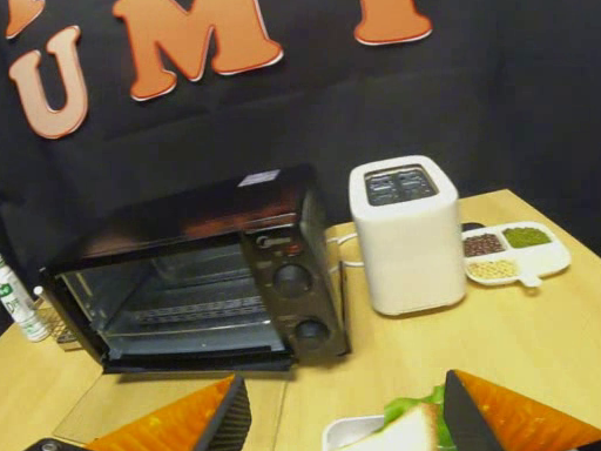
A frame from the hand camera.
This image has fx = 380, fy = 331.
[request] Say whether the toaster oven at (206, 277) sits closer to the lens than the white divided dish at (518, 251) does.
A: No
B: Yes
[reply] A
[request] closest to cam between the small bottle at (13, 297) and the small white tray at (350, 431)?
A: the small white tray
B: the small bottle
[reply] A
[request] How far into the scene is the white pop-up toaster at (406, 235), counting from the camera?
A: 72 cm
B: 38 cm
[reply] B
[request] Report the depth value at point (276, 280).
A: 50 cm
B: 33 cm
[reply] B
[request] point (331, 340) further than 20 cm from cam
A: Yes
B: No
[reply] A
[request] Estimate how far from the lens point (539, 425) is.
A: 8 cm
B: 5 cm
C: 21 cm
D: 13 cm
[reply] A
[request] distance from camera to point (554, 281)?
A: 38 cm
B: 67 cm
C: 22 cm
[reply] A
